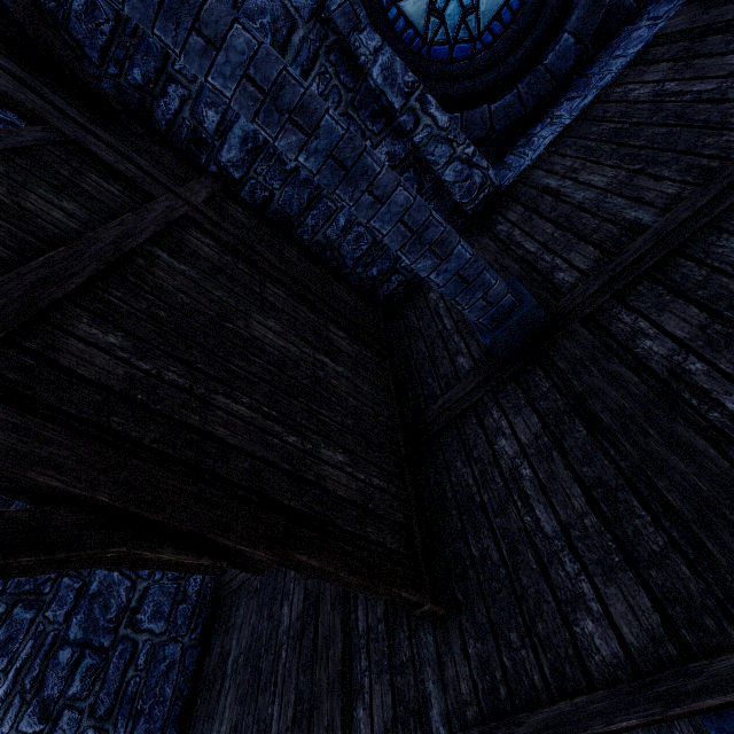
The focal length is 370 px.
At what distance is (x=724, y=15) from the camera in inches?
136

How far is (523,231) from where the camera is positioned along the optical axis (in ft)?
13.9

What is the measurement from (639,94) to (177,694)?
869 centimetres

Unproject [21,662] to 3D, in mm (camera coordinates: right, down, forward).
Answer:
(-3651, 3118, 3875)

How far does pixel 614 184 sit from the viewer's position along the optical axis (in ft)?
11.3

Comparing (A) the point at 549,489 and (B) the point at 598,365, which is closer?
(A) the point at 549,489

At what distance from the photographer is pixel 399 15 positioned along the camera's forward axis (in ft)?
15.9

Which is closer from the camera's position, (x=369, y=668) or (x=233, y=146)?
(x=369, y=668)

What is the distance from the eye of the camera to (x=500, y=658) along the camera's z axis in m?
2.13

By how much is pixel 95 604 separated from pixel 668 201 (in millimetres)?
7329

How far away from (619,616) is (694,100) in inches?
165

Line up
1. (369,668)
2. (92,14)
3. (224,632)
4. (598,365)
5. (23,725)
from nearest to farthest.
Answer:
1. (598,365)
2. (369,668)
3. (23,725)
4. (92,14)
5. (224,632)

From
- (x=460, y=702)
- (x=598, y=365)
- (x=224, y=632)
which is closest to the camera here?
(x=460, y=702)

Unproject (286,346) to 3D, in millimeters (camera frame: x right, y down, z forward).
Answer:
(-716, -178, 3250)

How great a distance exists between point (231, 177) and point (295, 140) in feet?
10.1

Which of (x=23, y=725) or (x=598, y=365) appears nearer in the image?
(x=598, y=365)

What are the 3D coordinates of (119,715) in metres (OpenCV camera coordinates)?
(-2.76, 3.89, 4.10)

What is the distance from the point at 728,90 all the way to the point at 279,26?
429 cm

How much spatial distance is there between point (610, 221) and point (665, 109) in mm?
1311

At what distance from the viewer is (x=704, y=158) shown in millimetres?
2814

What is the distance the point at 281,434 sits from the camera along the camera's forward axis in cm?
249

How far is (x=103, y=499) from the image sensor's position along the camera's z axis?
145 cm

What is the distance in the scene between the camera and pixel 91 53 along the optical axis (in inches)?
160
